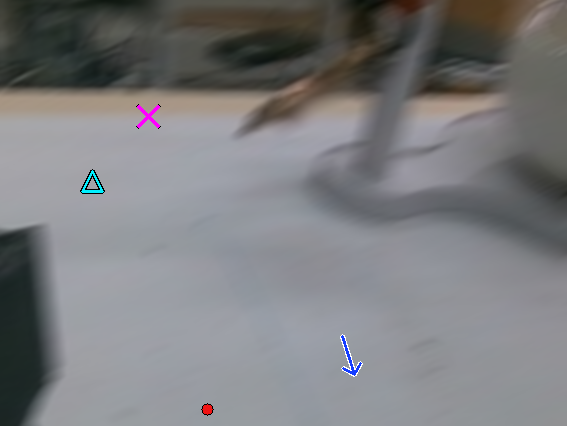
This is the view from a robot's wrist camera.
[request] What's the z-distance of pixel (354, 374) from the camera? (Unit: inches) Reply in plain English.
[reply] Pixel (354, 374) sits 9.1 in from the camera.
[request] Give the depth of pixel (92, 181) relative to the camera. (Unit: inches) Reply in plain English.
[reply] The distance between the camera and pixel (92, 181) comes out to 12.3 in.
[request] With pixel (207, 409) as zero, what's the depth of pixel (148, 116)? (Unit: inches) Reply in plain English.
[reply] Pixel (148, 116) sits deeper in the scene than pixel (207, 409), by 7.0 in.
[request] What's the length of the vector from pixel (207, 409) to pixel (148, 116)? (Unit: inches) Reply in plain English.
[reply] Measured point to point, pixel (207, 409) and pixel (148, 116) are 8.8 in apart.
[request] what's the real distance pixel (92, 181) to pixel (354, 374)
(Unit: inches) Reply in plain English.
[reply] Between pixel (92, 181) and pixel (354, 374), the distance is 6.4 in.
